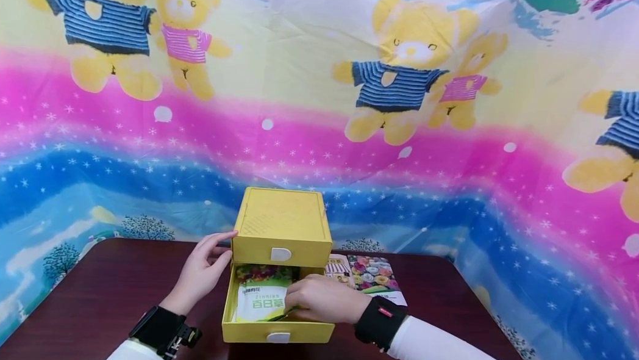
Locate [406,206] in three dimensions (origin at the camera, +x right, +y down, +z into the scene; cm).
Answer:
(24.1, 8.4, 82.9)

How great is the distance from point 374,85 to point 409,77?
6.9cm

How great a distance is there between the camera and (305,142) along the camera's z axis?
2.291ft

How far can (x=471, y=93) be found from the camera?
710mm

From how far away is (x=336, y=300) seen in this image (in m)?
0.451

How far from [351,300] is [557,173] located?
511mm

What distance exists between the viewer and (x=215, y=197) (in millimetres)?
746

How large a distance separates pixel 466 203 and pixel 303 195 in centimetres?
48.6

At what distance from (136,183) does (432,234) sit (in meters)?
0.825

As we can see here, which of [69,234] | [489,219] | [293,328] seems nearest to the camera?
[293,328]

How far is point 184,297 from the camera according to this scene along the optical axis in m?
0.415

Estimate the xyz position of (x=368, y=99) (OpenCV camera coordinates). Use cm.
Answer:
(10.3, -18.9, 63.1)

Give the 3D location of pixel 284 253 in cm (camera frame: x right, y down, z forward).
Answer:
(-6.6, 15.3, 52.9)

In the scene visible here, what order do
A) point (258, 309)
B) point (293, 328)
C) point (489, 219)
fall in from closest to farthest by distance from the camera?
point (293, 328)
point (258, 309)
point (489, 219)

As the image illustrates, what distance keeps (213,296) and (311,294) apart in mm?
240

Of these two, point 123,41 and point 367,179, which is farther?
point 367,179

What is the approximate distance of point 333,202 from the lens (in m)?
0.779

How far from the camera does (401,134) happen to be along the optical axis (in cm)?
70.9

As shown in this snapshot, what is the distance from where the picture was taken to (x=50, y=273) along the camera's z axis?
0.578 meters

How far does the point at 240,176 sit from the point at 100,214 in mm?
414

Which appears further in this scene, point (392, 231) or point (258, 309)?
point (392, 231)

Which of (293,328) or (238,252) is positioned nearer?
(293,328)

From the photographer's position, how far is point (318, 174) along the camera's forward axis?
742 mm
